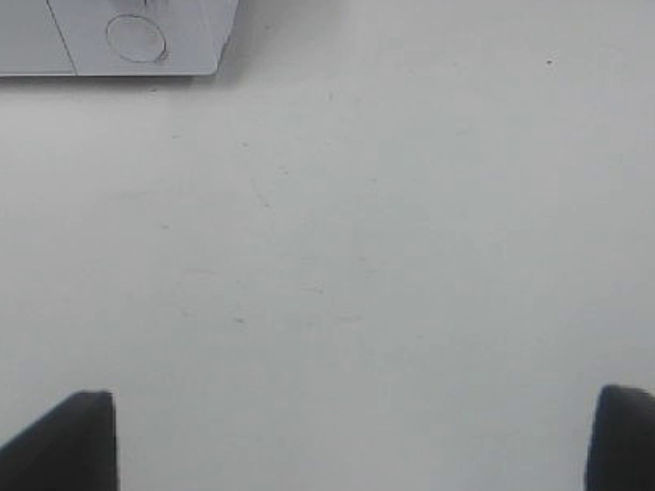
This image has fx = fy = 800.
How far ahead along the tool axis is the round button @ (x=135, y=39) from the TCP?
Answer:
Close to 41.4 centimeters.
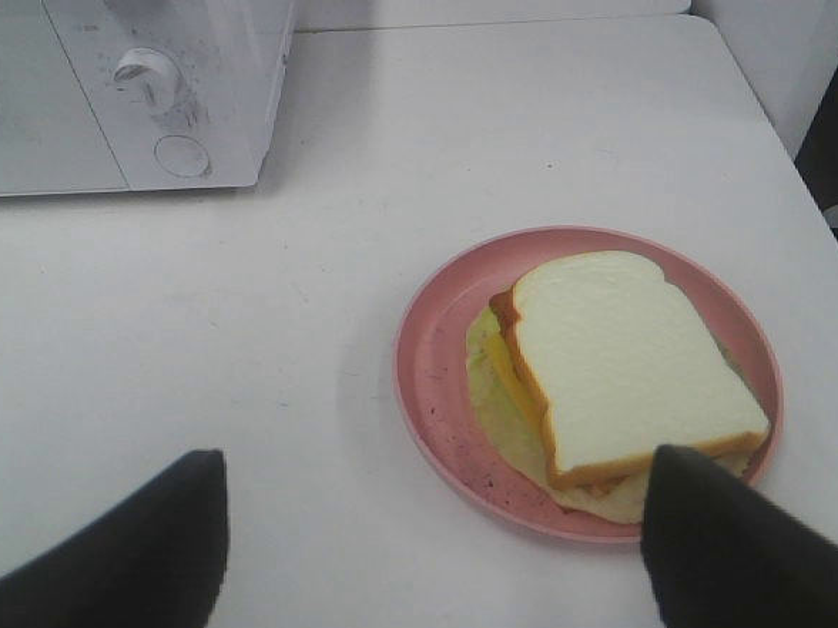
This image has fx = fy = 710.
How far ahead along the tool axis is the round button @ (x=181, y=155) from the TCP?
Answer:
Close to 40.6 centimeters.
